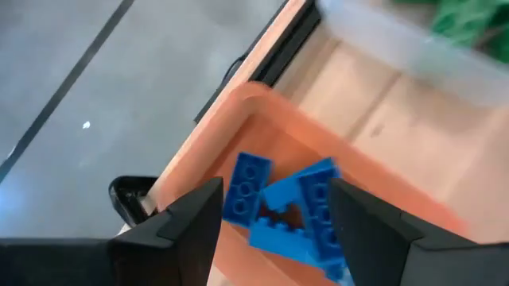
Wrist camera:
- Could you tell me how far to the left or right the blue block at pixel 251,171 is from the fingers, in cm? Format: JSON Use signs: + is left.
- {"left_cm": 1.5}
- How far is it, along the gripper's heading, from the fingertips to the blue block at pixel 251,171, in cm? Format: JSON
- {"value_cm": 10.6}
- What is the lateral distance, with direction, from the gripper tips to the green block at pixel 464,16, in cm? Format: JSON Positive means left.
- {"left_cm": -14.8}
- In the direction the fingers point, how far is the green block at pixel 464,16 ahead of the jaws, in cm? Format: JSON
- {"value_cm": 12.0}
